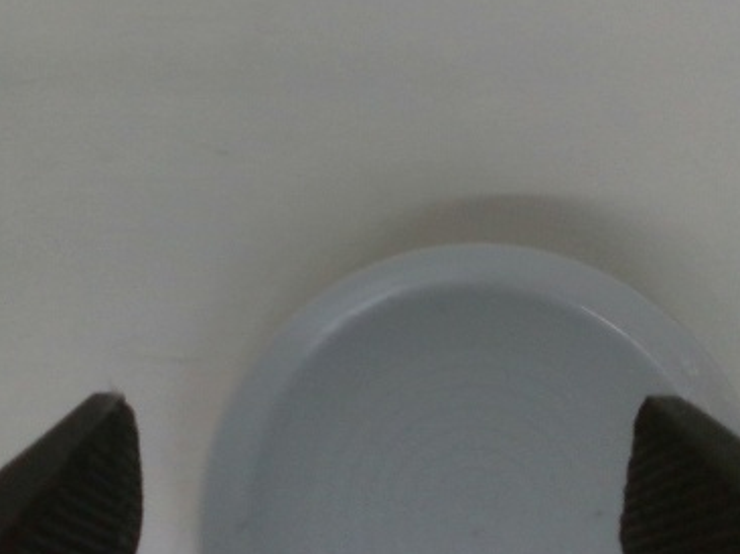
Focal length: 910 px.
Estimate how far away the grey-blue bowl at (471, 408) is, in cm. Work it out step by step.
True size ≈ 17.0 cm
Edges: (226, 411), (738, 411)
Size in pixels = 738 - 226 = 512 px
Depth = focal length * true size / size in pixels = 910 * 17.0 / 512 = 30.2 cm
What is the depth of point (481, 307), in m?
0.319
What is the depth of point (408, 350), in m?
0.319
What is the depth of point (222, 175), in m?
0.343
